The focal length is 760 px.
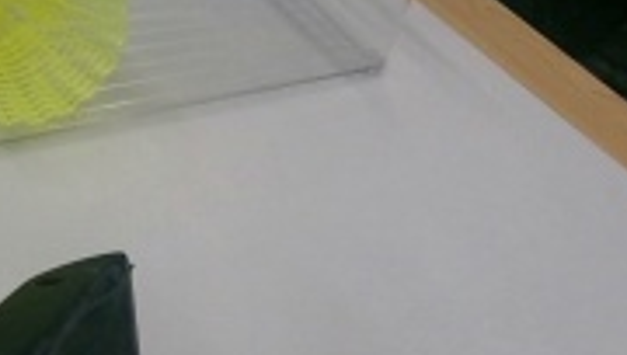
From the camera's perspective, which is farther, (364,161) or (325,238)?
(364,161)

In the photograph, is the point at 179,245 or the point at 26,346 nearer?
the point at 26,346

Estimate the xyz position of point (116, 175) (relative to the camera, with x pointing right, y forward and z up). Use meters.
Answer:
(-0.068, 0.274, 0.000)

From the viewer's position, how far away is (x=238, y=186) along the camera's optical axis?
286 millimetres

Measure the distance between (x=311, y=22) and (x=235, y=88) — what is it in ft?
0.138

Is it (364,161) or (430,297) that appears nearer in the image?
(430,297)

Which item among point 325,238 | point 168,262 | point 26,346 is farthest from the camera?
point 325,238

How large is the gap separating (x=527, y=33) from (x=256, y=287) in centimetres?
30.7

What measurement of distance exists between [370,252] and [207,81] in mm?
97

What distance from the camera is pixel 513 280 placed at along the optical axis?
28.6cm

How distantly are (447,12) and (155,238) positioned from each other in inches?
10.98

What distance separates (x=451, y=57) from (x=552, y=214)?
0.363 feet

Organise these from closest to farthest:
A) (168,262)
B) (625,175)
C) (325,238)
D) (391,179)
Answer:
(168,262), (325,238), (391,179), (625,175)

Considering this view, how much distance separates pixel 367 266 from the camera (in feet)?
0.894

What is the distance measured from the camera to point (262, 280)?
0.255 m

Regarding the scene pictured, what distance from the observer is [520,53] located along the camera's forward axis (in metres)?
0.460

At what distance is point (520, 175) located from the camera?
0.336 meters

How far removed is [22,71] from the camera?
257 millimetres

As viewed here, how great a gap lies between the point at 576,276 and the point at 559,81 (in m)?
0.184

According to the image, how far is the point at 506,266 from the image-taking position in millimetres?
290

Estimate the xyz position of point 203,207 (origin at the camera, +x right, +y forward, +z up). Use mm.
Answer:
(-38, 273, -11)

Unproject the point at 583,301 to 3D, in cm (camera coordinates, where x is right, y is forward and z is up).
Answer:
(10.6, 28.7, -4.8)

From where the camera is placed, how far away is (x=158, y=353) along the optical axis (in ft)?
0.740
